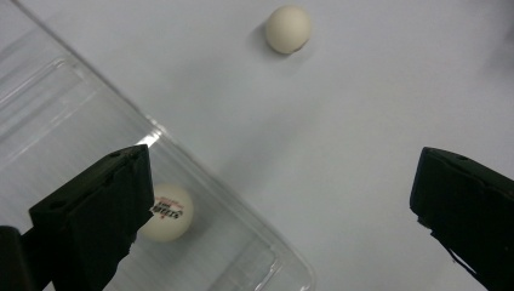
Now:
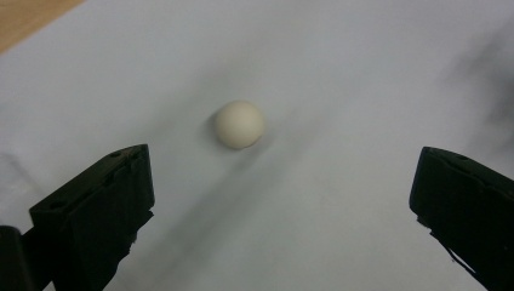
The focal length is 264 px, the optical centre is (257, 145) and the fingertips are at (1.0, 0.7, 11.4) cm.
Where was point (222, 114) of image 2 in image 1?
[273, 18]
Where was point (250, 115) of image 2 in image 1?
[300, 17]
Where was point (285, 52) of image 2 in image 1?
out of view
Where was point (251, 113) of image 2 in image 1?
[301, 15]
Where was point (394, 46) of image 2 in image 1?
out of view
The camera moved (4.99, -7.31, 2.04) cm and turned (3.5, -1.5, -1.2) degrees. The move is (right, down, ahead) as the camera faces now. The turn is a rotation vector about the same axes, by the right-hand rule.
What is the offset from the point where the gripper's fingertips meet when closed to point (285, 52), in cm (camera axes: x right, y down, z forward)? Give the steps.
Same point in image 1: out of view, so can't triangulate
Depth ≈ 26.5 cm
Right of the camera = (x - centre x) × depth / focal length = (285 - 257) × 26.5 / 264 = 2.8 cm
Down from the camera = (y - centre y) × depth / focal length = (52 - 145) × 26.5 / 264 = -9.3 cm
From the fingertips = (right, down, depth) - fingertips = (2.8, -9.3, 26.5) - (1.0, 0.7, 11.4) = (1.8, -10.0, 15.1) cm
Would closing now pinch that exact spot? no
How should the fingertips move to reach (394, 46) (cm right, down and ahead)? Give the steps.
Same point in image 1: out of view, so can't triangulate
Depth ≈ 28.1 cm
Right of the camera ≈ 14.8 cm
Down from the camera ≈ -10.7 cm
From the fingertips = (right, down, depth) - fingertips = (14.8, -10.7, 28.1) - (1.0, 0.7, 11.4) = (13.8, -11.4, 16.7) cm
Would closing now pinch that exact spot? no
